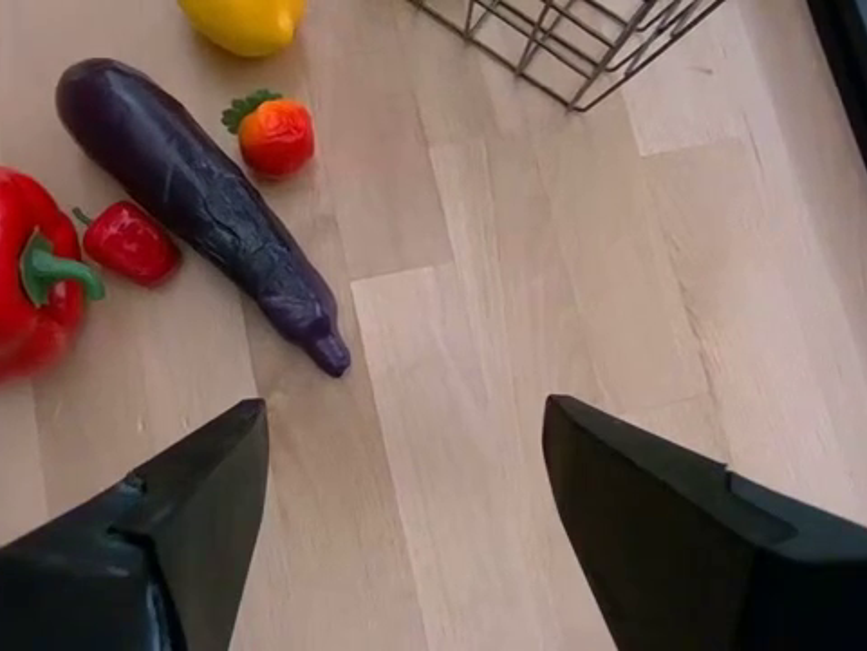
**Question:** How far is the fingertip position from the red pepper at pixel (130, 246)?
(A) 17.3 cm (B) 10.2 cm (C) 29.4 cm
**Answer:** A

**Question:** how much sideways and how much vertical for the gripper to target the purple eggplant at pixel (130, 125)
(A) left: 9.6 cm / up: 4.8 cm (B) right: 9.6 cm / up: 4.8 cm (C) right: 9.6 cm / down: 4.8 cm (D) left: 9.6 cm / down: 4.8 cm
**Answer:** A

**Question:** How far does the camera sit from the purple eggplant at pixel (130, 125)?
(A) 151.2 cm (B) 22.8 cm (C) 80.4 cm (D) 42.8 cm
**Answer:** B

